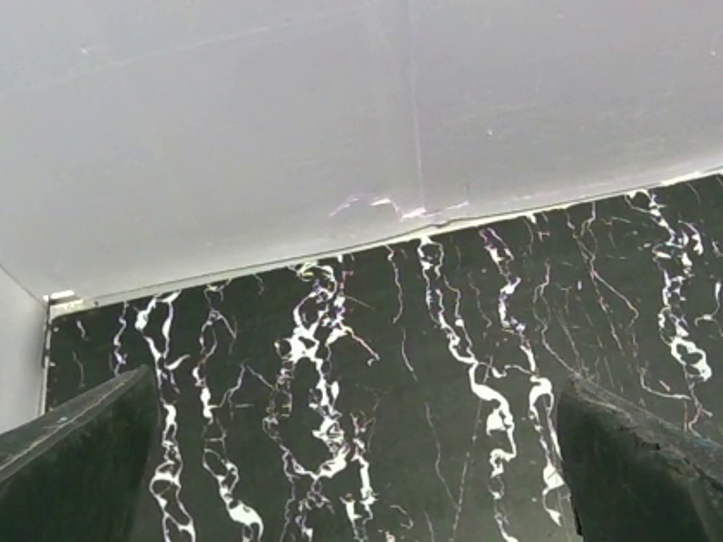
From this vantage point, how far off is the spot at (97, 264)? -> It's roughly 65.1 cm from the lens.
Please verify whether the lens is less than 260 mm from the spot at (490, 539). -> nope
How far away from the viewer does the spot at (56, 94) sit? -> It's 50.2 cm away.
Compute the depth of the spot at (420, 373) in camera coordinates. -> Approximately 58.1 cm.
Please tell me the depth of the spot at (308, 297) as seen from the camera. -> It's about 63.9 cm away.
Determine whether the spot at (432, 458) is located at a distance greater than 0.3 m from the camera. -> yep
